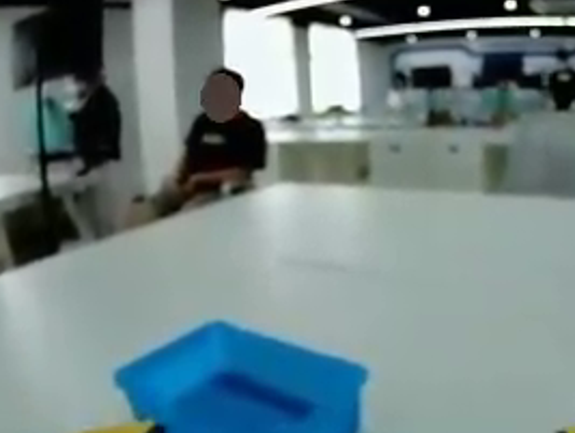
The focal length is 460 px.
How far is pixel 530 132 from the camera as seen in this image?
58.38 inches

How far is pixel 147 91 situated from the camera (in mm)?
4200

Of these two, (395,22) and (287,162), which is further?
(395,22)

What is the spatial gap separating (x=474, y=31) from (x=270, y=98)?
102.60 inches

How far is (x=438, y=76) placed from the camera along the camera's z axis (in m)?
5.124

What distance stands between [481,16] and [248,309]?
5322 mm

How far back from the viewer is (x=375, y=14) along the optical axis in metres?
5.207

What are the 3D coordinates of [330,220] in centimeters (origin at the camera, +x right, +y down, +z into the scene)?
(9.0, 0.9, 95.3)

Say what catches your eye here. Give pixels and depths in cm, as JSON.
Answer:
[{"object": "container", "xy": [244, 408], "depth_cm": 36.3}]

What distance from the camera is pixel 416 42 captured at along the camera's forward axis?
522.0 cm

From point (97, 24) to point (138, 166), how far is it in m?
2.766

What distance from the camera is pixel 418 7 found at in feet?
16.323

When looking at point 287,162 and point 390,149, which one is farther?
point 287,162

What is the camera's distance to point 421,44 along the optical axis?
5176 millimetres

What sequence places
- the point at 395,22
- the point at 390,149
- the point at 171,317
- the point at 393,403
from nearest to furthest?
the point at 393,403, the point at 171,317, the point at 390,149, the point at 395,22

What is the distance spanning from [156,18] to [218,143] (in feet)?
7.936

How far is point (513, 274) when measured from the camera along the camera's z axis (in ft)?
1.897

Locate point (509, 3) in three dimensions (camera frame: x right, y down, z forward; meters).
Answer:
(2.523, -2.529, 4.465)
